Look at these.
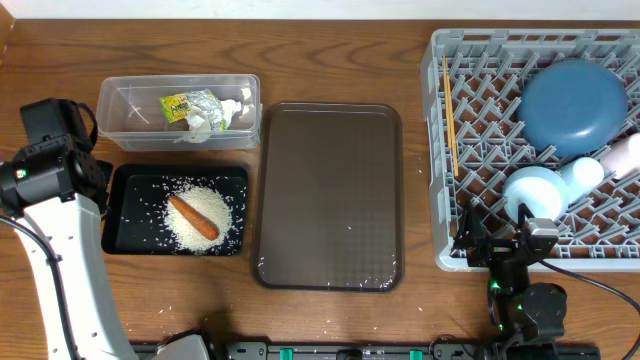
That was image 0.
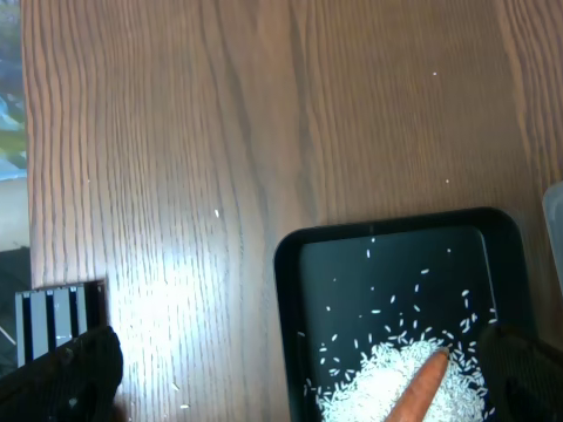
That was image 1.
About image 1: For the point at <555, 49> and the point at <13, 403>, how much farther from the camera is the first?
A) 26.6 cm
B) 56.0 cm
A
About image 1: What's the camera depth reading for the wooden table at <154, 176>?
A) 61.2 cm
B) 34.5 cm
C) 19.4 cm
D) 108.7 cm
B
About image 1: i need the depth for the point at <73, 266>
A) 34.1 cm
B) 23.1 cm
A
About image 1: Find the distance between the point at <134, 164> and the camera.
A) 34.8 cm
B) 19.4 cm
A
